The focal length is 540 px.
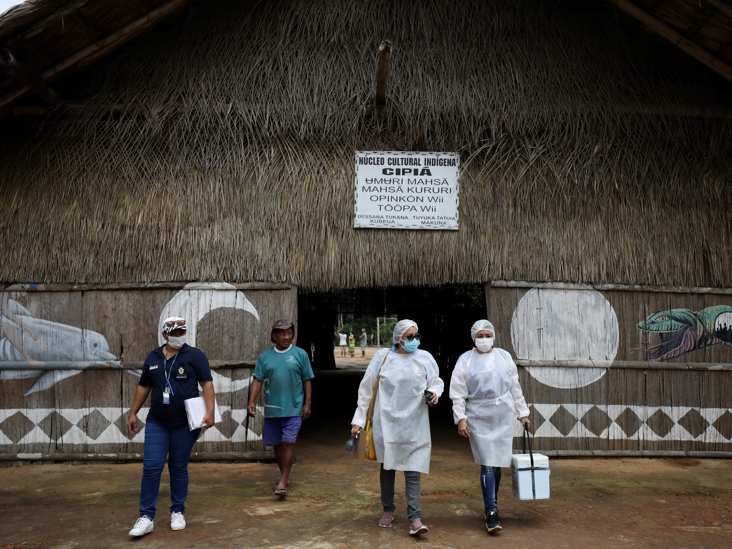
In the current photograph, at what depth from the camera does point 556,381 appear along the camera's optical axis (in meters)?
5.61

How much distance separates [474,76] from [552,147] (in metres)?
1.13

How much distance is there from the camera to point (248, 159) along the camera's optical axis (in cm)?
563

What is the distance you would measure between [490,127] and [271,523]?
14.2 ft

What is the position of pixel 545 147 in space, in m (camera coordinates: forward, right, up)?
(5.75, 1.92, 1.36)

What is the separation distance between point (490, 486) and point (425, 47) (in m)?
4.41

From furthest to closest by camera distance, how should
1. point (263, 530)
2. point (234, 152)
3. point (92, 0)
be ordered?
point (234, 152) > point (92, 0) > point (263, 530)

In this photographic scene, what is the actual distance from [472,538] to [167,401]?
223 centimetres

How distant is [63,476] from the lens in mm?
4956

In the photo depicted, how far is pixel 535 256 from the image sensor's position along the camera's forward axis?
5662 mm

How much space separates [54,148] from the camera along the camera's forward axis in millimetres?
5587

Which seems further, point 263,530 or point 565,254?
point 565,254

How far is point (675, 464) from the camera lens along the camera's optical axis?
5.43m

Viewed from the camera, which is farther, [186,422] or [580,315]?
[580,315]

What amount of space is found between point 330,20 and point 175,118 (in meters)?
1.94

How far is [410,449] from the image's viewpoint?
3.66 meters

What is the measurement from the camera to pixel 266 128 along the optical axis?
5.61 meters

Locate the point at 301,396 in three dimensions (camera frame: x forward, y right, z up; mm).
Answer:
(4571, -553, -1037)

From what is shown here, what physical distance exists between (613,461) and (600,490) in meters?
1.06

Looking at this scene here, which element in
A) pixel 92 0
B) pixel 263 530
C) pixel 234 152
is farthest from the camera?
pixel 234 152

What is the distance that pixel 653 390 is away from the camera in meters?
5.64

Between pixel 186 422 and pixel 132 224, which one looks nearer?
pixel 186 422

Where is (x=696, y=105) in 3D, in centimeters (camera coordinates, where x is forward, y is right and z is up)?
(577, 356, 182)
